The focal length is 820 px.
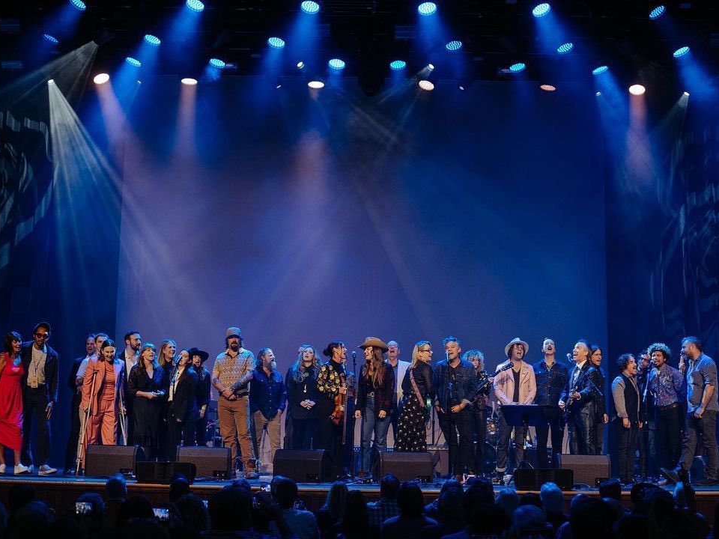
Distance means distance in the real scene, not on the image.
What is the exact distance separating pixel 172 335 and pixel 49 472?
4.18 metres

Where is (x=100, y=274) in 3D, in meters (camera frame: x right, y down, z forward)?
(-4.63, 0.09, 14.81)

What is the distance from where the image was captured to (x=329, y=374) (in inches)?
465

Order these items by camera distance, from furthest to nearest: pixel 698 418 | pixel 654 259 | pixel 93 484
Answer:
pixel 654 259, pixel 698 418, pixel 93 484

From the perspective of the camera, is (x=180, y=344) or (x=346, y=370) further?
(x=180, y=344)

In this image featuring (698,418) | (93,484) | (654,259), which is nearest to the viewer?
(93,484)

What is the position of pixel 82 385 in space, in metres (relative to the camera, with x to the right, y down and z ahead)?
(-3.84, 1.61, 11.48)

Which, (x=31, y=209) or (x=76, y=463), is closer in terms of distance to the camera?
(x=76, y=463)

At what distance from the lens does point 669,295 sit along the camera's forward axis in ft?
44.2

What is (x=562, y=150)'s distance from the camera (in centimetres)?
1512

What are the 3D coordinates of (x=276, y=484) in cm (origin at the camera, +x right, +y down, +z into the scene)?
(-59, 154, 589)

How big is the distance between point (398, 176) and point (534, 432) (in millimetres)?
5252

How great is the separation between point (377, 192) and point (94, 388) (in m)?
6.37

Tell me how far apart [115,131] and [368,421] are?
24.4ft

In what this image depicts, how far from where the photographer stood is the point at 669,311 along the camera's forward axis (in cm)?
1340

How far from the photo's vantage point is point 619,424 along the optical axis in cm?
1126

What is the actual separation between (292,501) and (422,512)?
932 mm

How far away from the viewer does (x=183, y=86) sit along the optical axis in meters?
15.4

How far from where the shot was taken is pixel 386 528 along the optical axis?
17.8 feet

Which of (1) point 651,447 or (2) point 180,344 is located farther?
(2) point 180,344

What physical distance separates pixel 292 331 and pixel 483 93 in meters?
5.63

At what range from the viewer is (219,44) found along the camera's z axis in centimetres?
1294

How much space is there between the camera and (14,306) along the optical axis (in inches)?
539
